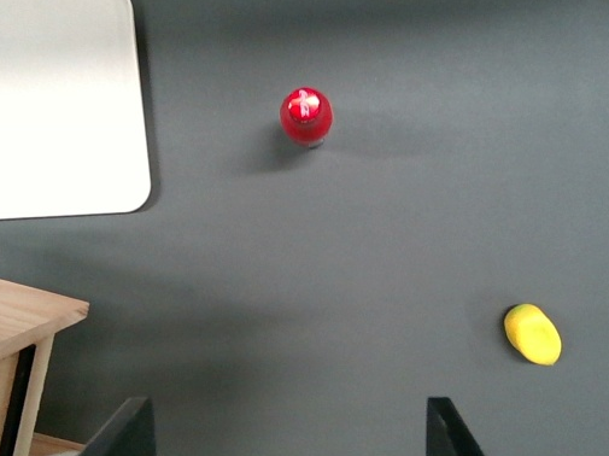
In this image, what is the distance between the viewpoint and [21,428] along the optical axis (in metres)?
0.403

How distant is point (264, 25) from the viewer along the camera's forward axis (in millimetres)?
566

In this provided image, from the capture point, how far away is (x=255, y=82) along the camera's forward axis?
57.3cm

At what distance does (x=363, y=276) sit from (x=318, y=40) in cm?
29.6

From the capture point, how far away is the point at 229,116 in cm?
57.7

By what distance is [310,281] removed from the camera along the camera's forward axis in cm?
59.6

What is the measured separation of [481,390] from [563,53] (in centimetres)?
44.2

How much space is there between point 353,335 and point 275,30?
0.393 m

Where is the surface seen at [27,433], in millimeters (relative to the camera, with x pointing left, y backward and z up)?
(250, -414, -186)

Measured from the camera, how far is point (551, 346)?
561mm

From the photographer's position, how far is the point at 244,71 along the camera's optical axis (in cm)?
57.1

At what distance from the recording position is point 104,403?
61.3cm

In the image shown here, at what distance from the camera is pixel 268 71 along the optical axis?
22.49 inches

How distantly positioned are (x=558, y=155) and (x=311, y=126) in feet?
1.143

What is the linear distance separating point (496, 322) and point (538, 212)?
152 millimetres

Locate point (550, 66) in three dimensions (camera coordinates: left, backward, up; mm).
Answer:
(-303, -569, 198)

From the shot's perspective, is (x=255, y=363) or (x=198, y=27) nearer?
(x=198, y=27)

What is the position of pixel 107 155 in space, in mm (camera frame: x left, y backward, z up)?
(242, -581, 90)

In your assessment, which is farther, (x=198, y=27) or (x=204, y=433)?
(x=204, y=433)

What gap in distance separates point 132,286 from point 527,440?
22.50 inches

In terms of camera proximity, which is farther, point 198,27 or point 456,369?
point 456,369
